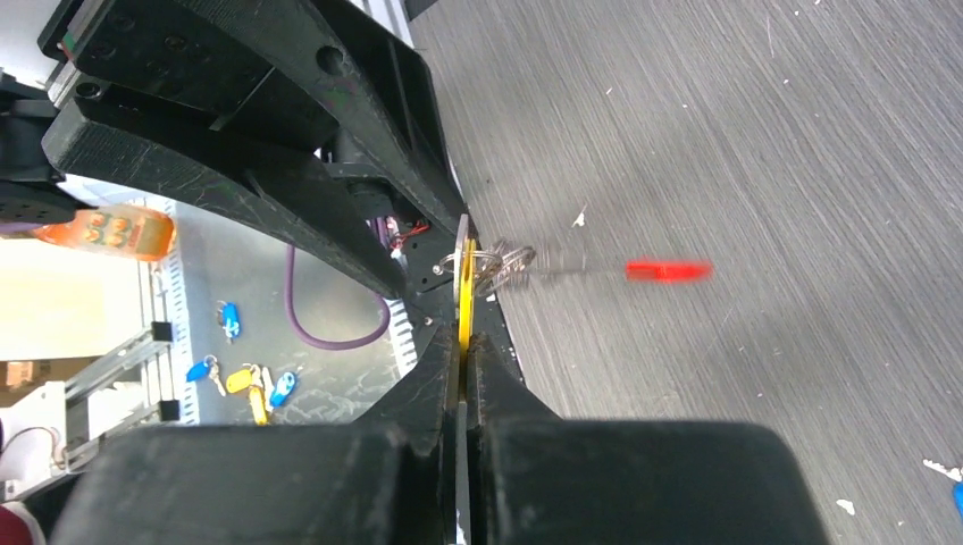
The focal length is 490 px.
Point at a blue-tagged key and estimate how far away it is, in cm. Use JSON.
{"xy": [285, 383], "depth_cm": 57.8}
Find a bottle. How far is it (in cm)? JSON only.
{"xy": [118, 229], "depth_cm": 66.5}
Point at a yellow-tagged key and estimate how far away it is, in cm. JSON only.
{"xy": [256, 394], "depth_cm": 59.7}
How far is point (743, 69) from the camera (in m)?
0.392
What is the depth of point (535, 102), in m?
0.479
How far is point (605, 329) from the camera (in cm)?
41.5
